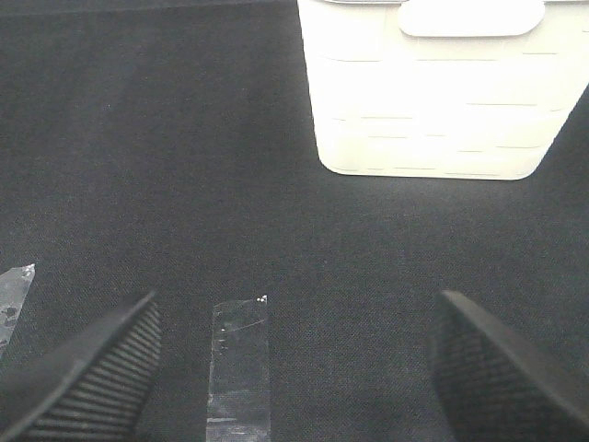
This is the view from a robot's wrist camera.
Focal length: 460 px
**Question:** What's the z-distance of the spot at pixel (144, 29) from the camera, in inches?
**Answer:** 25.9

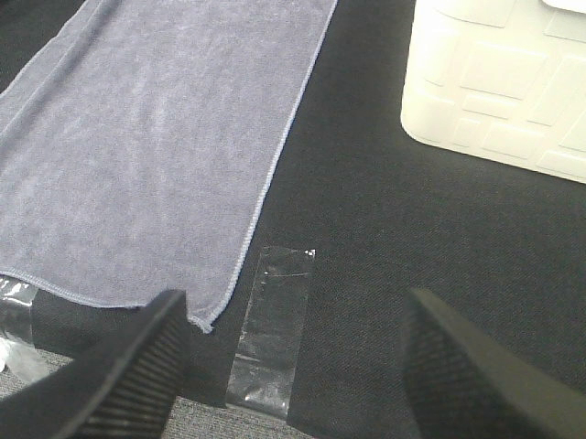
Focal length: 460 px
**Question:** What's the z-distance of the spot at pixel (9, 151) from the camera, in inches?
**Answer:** 17.2

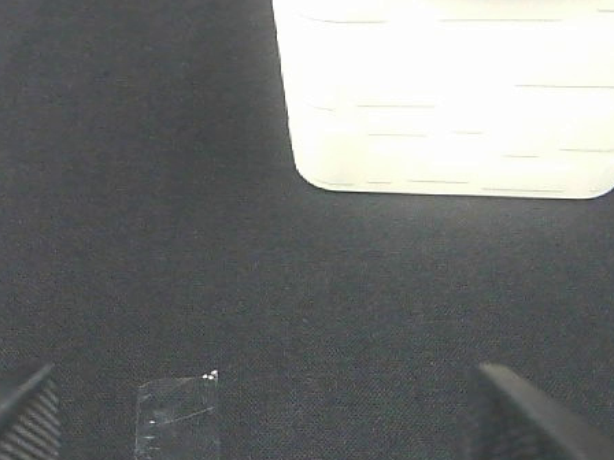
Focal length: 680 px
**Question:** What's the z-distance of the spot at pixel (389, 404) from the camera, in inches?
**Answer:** 14.5

